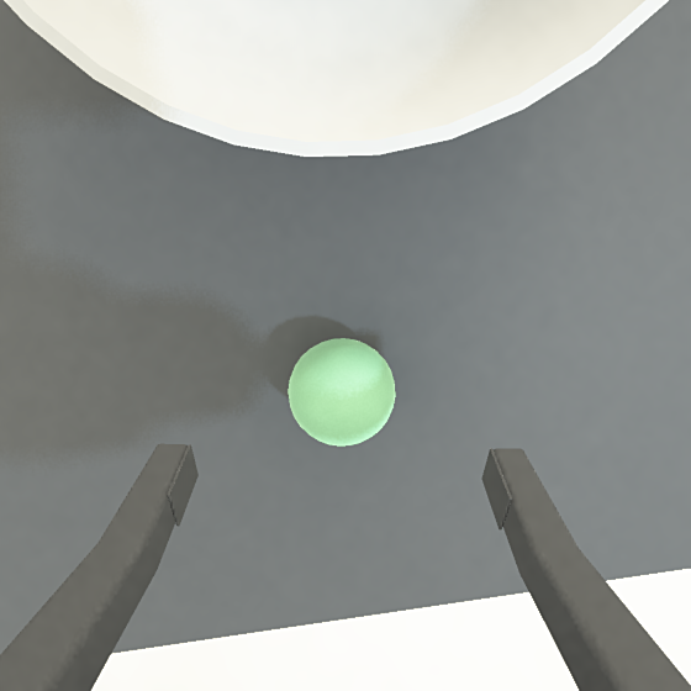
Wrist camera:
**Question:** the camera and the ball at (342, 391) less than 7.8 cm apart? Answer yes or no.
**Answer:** No.

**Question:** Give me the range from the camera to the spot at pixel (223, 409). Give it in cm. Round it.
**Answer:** Maybe 19 cm.

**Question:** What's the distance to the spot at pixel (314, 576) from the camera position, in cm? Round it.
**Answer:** Somewhere near 21 cm.

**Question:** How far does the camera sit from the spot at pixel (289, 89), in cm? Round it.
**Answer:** Maybe 12 cm.

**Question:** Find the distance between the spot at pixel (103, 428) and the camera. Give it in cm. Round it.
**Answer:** Depth: 19 cm.

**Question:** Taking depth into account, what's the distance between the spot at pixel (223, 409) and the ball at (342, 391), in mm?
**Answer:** It comes to 70 mm.

